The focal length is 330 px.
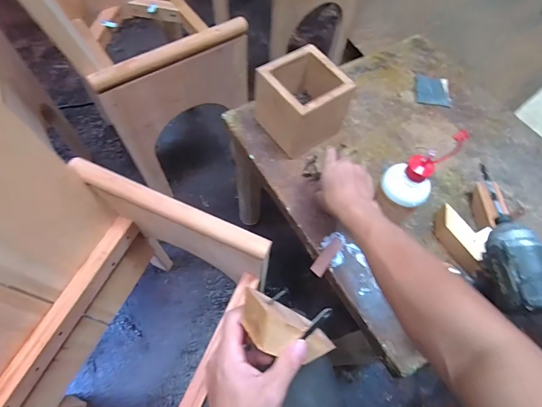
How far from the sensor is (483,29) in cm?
118.6

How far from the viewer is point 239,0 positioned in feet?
5.366

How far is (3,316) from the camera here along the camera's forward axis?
1.731 feet

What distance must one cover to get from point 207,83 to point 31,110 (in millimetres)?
440

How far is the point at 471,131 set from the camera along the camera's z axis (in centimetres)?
75.0

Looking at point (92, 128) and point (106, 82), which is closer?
point (106, 82)

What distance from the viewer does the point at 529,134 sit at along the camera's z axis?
0.746 meters

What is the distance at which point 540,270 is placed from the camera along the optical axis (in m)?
0.358

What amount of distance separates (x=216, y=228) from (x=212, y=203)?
0.669 meters

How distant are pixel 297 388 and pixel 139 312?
2.394ft

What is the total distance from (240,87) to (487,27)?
931 millimetres

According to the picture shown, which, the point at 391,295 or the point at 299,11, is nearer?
the point at 391,295

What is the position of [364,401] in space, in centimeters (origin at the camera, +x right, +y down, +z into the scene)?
(26.5, 56.2, 93.6)

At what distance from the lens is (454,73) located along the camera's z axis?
831 millimetres

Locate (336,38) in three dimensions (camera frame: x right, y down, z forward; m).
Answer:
(0.279, -0.703, 1.398)

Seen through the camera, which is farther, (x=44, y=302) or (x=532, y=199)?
(x=532, y=199)

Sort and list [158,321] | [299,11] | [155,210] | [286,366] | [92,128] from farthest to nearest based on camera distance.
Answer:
[92,128] > [299,11] > [158,321] > [155,210] > [286,366]

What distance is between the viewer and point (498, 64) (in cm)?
112.1

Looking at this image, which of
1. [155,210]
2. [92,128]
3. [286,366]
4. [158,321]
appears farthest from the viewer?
[92,128]

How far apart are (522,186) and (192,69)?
0.780 meters

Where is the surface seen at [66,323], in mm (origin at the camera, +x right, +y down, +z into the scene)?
(-380, 224, 612)

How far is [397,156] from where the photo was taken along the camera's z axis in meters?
0.715

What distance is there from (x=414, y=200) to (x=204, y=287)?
2.515 ft
